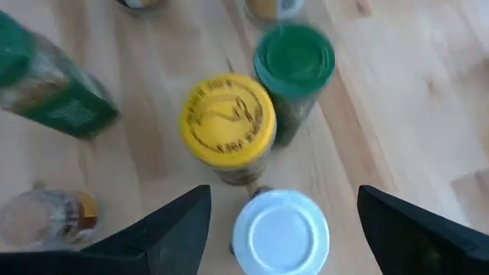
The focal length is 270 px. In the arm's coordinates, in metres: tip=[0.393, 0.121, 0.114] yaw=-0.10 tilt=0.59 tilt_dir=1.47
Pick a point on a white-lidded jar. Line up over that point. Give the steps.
White-lidded jar: pixel (280, 243)
Going straight down, the gripper lands at: (282, 199)
Offset right in the image: about -0.002 m
Offset up in the image: about -0.020 m
Image right, in the arm's axes = (cos(yaw), sin(yaw)) = (cos(-0.10), sin(-0.10)) = (0.995, -0.100)
Image up, in the arm's axes = (-sin(yaw), cos(yaw)) = (0.100, 0.995)
Move = offset right * image right + offset up * image up = -0.002 * (0.995, -0.100) + (-0.020) * (0.100, 0.995) = (-0.004, -0.020) m
Goal = tip + move = (0.393, 0.121) + (-0.004, -0.020) = (0.389, 0.101) m
Length of the move = sqrt((-0.004)^2 + (-0.020)^2) = 0.02040 m
Already lined up (within 0.02 m)? 0.02040 >= 0.02, so no
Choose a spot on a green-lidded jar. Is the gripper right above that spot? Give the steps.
Green-lidded jar: pixel (294, 53)
Going straight down, the gripper lands at: (282, 199)
Offset right in the image: about 0.007 m
Offset up in the image: about 0.077 m
Image right, in the arm's axes = (cos(yaw), sin(yaw)) = (cos(-0.10), sin(-0.10)) = (0.995, -0.100)
Image up, in the arm's axes = (-sin(yaw), cos(yaw)) = (0.100, 0.995)
Move = offset right * image right + offset up * image up = 0.007 * (0.995, -0.100) + 0.077 * (0.100, 0.995) = (0.015, 0.076) m
Goal = tip + move = (0.393, 0.121) + (0.015, 0.076) = (0.408, 0.197) m
Length of the move = sqrt(0.015^2 + 0.076^2) = 0.077 m
Lined up (within 0.02 m)? 0.077 >= 0.02, so no
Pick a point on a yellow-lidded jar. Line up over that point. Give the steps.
Yellow-lidded jar: pixel (228, 114)
Going straight down, the gripper lands at: (282, 199)
Offset right in the image: about -0.026 m
Offset up in the image: about 0.042 m
Image right, in the arm's axes = (cos(yaw), sin(yaw)) = (cos(-0.10), sin(-0.10)) = (0.995, -0.100)
Image up, in the arm's axes = (-sin(yaw), cos(yaw)) = (0.100, 0.995)
Move = offset right * image right + offset up * image up = -0.026 * (0.995, -0.100) + 0.042 * (0.100, 0.995) = (-0.022, 0.044) m
Goal = tip + move = (0.393, 0.121) + (-0.022, 0.044) = (0.371, 0.165) m
Length of the move = sqrt((-0.022)^2 + 0.044^2) = 0.049 m
Already lined up (within 0.02 m)? 0.049 >= 0.02, so no
